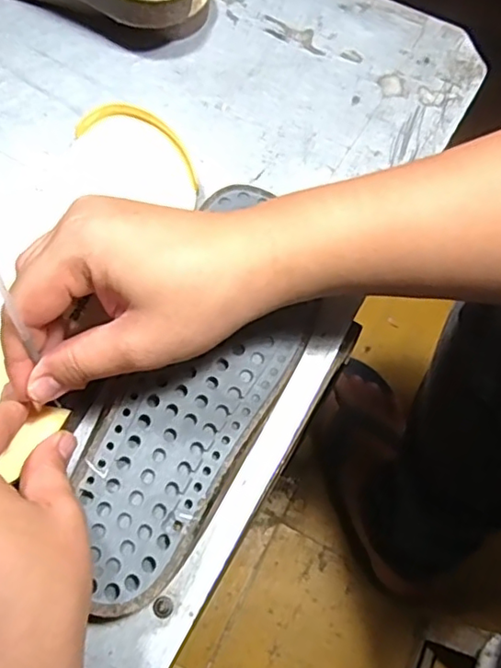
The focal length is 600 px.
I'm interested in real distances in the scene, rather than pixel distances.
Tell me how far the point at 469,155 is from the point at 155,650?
295 mm

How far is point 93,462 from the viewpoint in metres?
0.32

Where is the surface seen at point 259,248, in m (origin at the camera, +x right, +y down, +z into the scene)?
(0.004, -0.041, 0.286)

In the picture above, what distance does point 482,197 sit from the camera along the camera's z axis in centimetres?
28.2

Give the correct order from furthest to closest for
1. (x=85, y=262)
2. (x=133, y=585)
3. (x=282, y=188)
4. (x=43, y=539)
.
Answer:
(x=282, y=188) → (x=133, y=585) → (x=85, y=262) → (x=43, y=539)

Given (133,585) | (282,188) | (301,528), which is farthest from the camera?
(301,528)

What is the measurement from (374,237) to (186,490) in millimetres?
165

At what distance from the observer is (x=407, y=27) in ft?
1.60

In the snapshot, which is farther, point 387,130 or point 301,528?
point 301,528

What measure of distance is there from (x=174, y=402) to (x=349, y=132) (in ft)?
0.80

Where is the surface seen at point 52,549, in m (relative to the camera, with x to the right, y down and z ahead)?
(-0.082, 0.089, 0.245)

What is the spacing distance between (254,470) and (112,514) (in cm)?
8.4

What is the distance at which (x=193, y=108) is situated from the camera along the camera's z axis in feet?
1.45

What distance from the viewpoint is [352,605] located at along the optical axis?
2.457 ft

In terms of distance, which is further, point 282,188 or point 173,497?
point 282,188

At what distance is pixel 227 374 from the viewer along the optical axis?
0.35 meters

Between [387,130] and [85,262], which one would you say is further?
[387,130]

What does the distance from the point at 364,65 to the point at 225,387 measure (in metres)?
0.29

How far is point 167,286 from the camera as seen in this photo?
0.27m

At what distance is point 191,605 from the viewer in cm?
32.2

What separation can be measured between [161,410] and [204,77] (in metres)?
0.27

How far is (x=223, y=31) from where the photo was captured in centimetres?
47.4

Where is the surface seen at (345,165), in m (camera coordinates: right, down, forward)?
(0.068, -0.123, 0.434)
